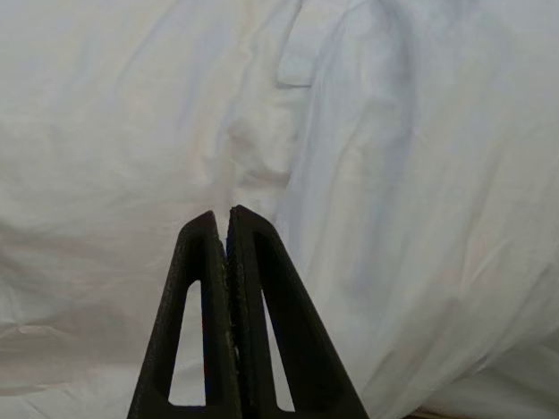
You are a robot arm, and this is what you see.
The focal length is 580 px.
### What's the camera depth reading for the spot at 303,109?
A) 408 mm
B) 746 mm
A) 408 mm

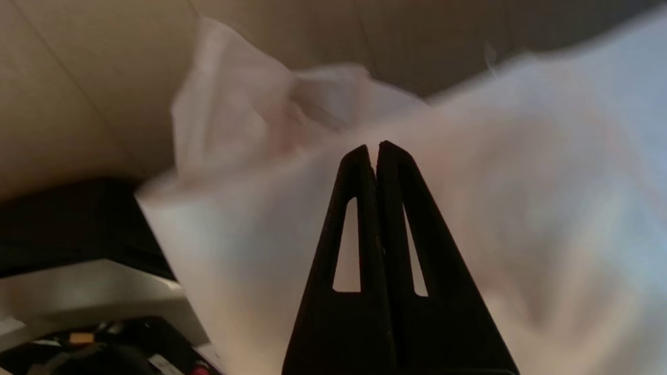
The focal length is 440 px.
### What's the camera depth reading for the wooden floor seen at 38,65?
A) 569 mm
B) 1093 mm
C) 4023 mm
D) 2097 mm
A) 569 mm

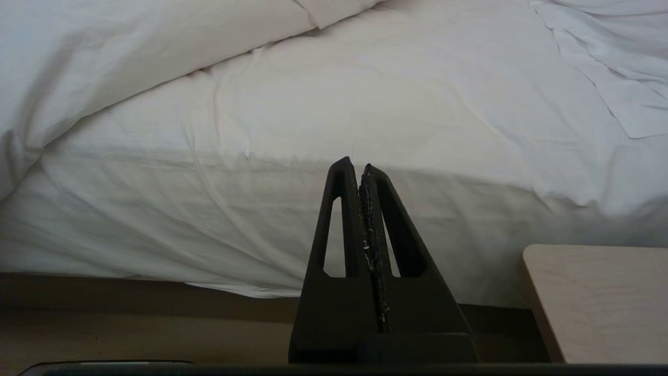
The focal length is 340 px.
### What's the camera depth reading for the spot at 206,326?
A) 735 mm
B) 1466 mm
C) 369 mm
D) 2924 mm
A) 735 mm

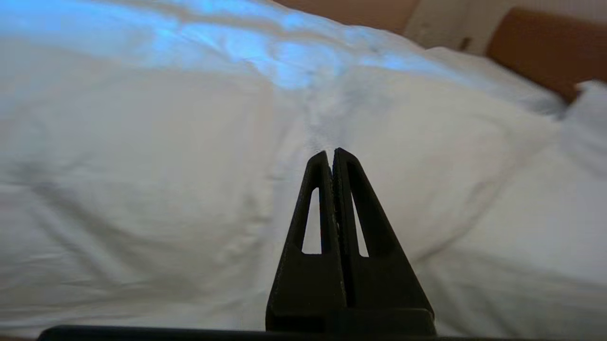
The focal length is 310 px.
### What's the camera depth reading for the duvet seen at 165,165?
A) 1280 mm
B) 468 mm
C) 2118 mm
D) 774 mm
B) 468 mm

